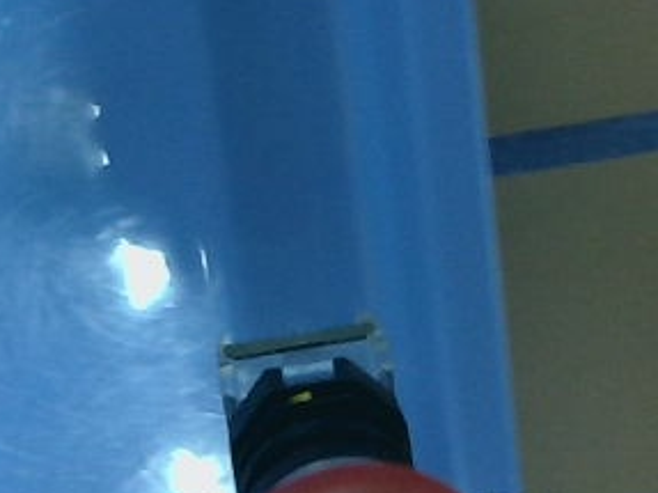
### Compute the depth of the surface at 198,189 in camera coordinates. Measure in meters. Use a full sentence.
Relative to the camera, the surface at 198,189 sits at a depth of 0.242 m.

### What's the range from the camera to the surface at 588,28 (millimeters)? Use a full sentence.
The surface at 588,28 sits 253 mm from the camera.

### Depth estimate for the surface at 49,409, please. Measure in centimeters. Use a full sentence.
The estimated depth of the surface at 49,409 from the camera is 24.7 cm.

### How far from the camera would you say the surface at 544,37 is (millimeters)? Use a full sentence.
In this image, the depth of the surface at 544,37 is roughly 251 mm.

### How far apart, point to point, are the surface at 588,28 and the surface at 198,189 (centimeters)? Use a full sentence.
In the real scene, the surface at 588,28 and the surface at 198,189 are separated by 9.9 cm, point to point.

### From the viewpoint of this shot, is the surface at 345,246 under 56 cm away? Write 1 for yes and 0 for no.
1

